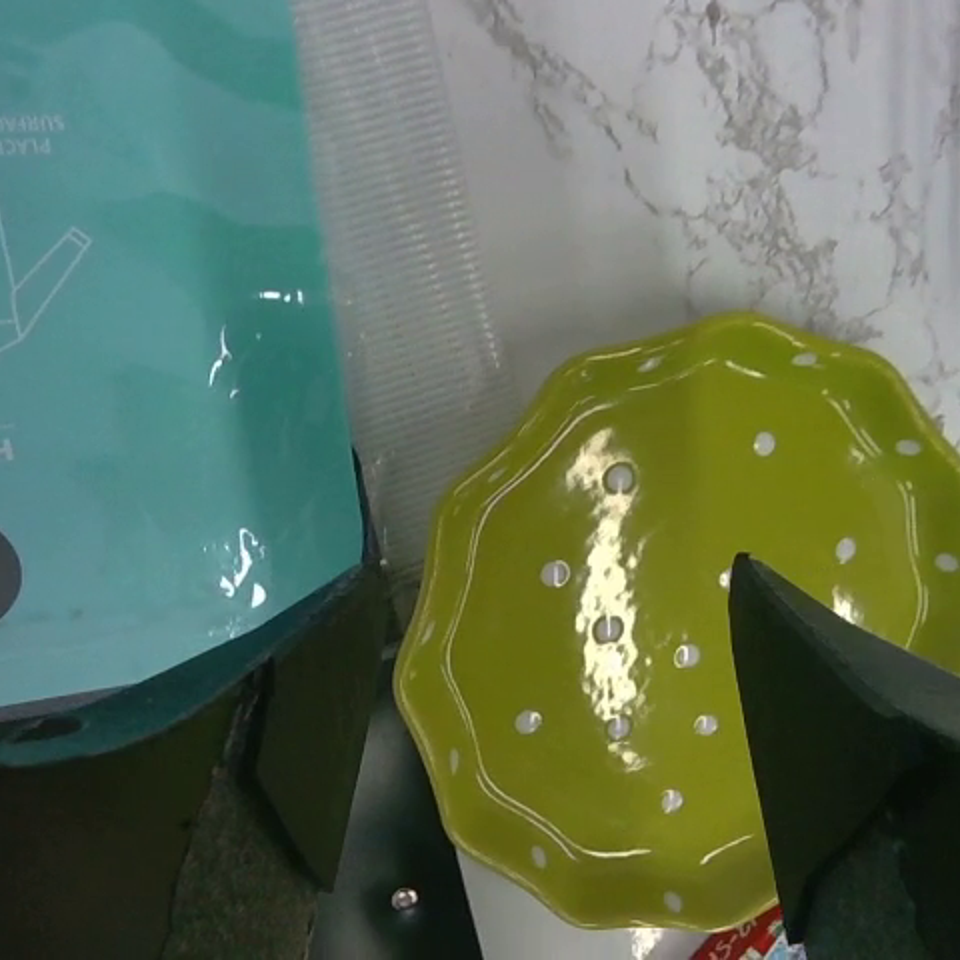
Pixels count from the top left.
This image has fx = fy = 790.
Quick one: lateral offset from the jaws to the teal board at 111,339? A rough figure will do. left: 11 cm
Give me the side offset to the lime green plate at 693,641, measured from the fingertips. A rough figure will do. right: 4 cm
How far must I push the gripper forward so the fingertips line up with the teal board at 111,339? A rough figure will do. 7 cm
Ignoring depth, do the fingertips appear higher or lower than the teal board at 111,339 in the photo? lower
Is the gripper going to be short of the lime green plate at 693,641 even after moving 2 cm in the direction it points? yes
